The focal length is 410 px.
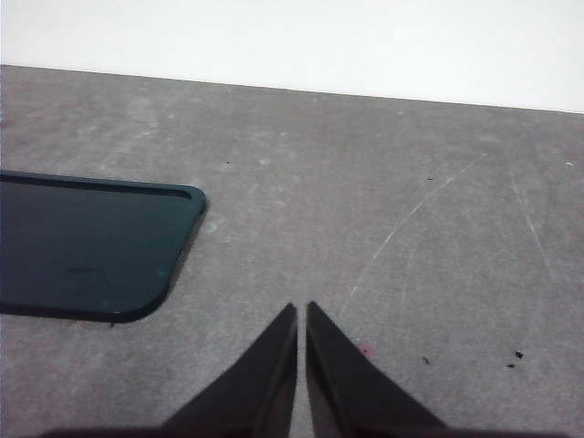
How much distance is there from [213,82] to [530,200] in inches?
19.79

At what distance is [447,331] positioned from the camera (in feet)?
0.896

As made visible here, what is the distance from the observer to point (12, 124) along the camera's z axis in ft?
1.611

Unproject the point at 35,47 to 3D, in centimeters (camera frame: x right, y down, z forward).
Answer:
(-42.6, -27.4, 66.3)

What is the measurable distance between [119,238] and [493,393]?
27.9 cm

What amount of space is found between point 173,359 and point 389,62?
571mm

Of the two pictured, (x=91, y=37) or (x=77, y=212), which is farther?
(x=91, y=37)

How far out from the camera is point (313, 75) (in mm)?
669

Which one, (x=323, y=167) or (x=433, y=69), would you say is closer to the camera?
(x=323, y=167)

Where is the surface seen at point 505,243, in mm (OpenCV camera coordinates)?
(181, 22, 363)

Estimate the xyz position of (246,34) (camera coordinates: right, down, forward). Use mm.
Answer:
(-81, -285, 640)

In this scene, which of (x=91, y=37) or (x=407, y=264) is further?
(x=91, y=37)

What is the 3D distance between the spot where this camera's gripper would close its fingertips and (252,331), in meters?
0.148

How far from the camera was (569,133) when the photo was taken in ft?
1.994

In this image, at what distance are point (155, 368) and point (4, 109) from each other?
0.472m

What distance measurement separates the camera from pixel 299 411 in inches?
8.57

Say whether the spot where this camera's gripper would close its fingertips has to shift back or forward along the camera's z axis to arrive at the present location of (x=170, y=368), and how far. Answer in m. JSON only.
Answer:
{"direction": "forward", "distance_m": 0.113}

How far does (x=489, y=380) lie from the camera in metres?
0.244

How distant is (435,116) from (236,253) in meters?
0.441

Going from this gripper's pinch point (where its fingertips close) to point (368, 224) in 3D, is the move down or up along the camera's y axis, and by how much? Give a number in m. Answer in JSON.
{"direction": "up", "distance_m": 0.023}

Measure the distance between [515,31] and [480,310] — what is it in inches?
20.43

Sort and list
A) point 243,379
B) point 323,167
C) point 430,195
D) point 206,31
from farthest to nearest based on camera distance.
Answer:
point 206,31 → point 323,167 → point 430,195 → point 243,379

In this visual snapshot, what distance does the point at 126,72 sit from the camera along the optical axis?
26.74 inches

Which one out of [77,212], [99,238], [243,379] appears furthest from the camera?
[77,212]

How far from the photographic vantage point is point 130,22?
63.7 centimetres

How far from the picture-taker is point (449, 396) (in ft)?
0.765

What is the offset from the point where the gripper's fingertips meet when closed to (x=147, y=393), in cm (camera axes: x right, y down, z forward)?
(-8.2, 6.5, 9.9)
